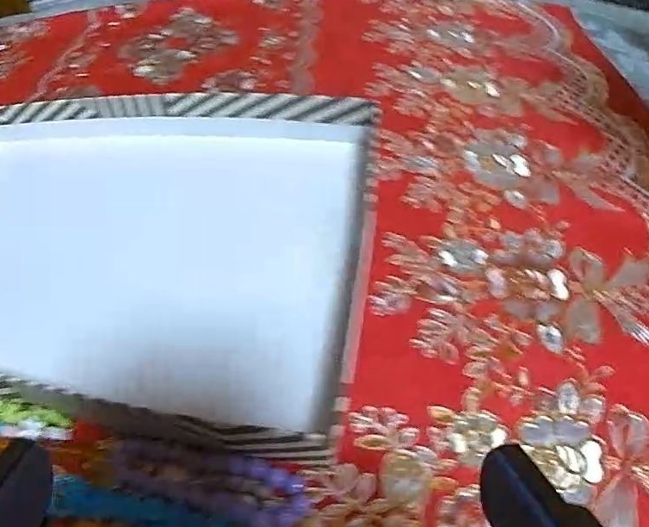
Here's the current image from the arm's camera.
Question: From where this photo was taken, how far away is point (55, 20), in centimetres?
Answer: 57.8

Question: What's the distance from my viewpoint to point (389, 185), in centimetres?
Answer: 33.0

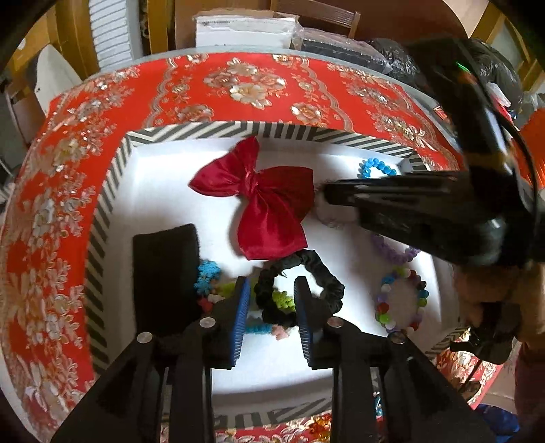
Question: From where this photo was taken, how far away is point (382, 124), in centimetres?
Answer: 28.2

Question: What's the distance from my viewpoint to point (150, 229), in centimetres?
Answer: 15.0

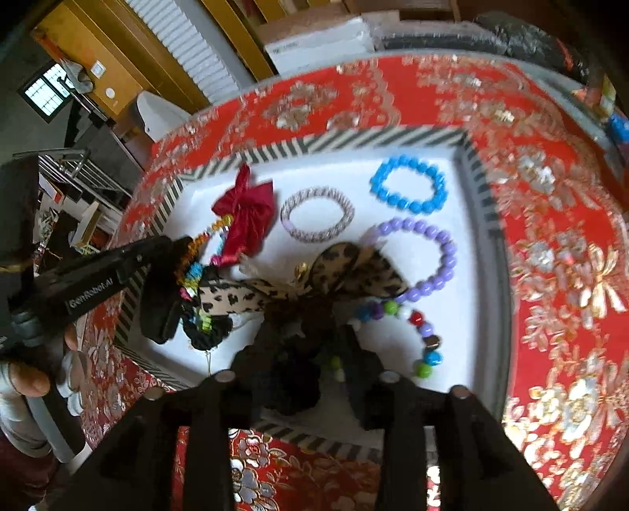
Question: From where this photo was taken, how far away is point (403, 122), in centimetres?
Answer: 21.3

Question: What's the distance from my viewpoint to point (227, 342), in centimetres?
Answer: 18.1

